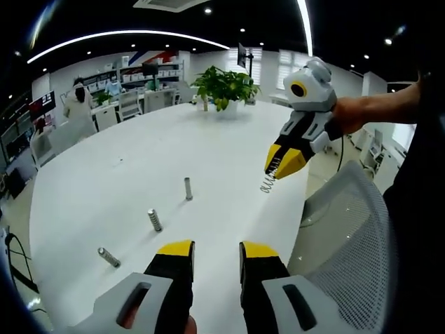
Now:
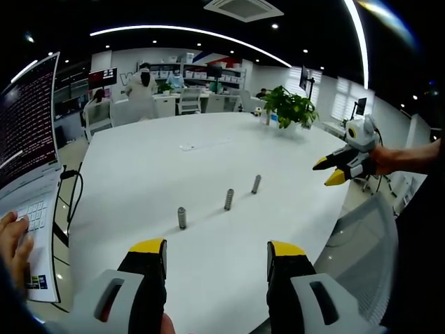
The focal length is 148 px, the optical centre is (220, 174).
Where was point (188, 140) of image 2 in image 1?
[119, 152]
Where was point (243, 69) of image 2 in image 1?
[180, 61]
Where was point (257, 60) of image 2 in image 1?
[194, 49]
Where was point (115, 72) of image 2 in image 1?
[53, 96]
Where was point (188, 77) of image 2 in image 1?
[126, 81]
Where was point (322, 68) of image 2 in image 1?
[261, 44]
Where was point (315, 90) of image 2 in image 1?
[257, 67]
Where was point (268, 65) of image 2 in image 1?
[206, 52]
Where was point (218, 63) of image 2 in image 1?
[154, 60]
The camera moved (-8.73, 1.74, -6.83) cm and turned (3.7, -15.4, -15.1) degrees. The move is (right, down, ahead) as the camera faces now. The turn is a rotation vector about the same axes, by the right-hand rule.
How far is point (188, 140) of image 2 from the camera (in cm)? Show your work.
Same point in image 1: (119, 152)
Lens distortion: too large to triangulate
Depth by eye ≈ 67.9 cm
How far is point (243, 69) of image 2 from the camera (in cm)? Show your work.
Same point in image 1: (180, 61)
Lens distortion: too large to triangulate
Depth by eye ≈ 545.2 cm
